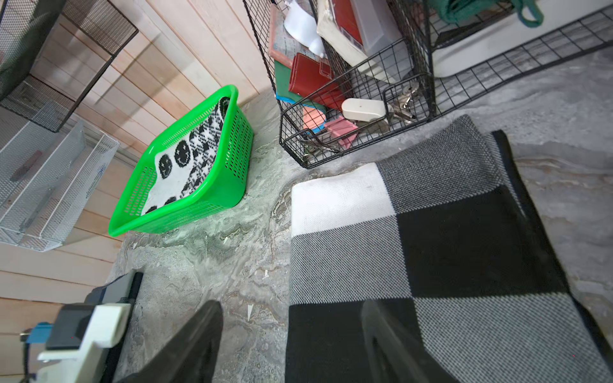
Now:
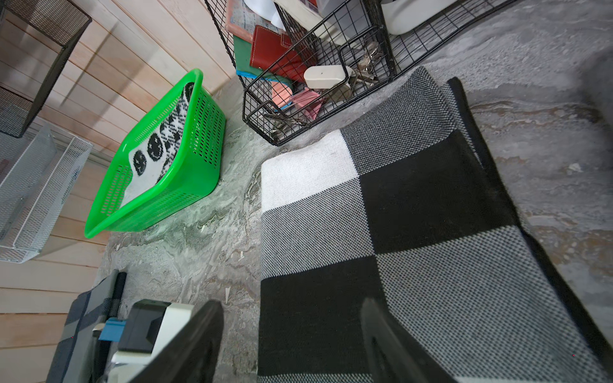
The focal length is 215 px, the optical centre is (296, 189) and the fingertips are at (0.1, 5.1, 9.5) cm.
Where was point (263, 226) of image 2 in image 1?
[293, 250]
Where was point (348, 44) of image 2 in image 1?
[391, 83]
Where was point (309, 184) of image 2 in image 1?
[342, 214]
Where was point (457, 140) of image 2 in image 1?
[504, 196]
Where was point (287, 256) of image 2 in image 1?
[318, 285]
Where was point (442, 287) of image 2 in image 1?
[485, 342]
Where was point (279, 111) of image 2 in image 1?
[314, 136]
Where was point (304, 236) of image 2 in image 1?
[336, 266]
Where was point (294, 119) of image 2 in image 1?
[328, 146]
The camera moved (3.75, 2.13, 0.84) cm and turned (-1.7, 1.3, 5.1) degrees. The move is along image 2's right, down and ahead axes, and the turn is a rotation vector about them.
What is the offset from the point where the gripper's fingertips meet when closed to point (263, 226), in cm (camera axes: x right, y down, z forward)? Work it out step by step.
Match in image 1: (293, 250)
Lens distortion: small
With the camera's turn undone = (293, 250) rotated by (1.7, -1.3, -5.1) degrees = (293, 243)
Disparity in x = 293 - 263 = 30 px
Pixels from centre = 293 - 296 = -3 px
Depth = (focal length * move right - pixels from centre * move ahead) / disparity = (215 * 3.75 - (-3) * 0.84) / 30 = (806.25 - (-2.52)) / 30 = 808.77 / 30 = 27.0 cm
Right of the camera ~ -4.1 cm
Down from the camera ~ 4.4 cm
Offset = (right, down, depth) - fingertips = (-4.1, 4.4, 27.0) - (0.1, 5.1, 9.5) = (-4.2, -0.7, 17.5) cm
Between the fingers? no
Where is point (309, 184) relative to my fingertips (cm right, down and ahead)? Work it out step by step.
Match in image 1: (342, 214)
Lens distortion: small
With the camera's turn undone = (342, 214) rotated by (1.7, -1.3, -5.1) degrees = (339, 204)
Disparity in x = 339 - 309 = 30 px
Pixels from centre = 339 - 296 = 43 px
Depth = (focal length * move right - pixels from centre * move ahead) / disparity = (215 * 3.75 - 43 * 0.84) / 30 = (806.25 - 36.12) / 30 = 770.13 / 30 = 25.7 cm
Right of the camera = (x - centre x) * depth / focal length = (309 - 296) * 25.7 / 215 = 1.6 cm
Down from the camera = (y - centre y) * depth / focal length = (184 - 189) * 25.7 / 215 = -0.6 cm
Offset = (right, down, depth) - fingertips = (1.6, -0.6, 25.7) - (0.1, 5.1, 9.5) = (1.5, -5.7, 16.2) cm
Between the fingers? no
